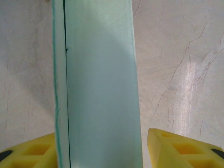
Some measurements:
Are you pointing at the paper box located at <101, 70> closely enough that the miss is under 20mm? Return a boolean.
False
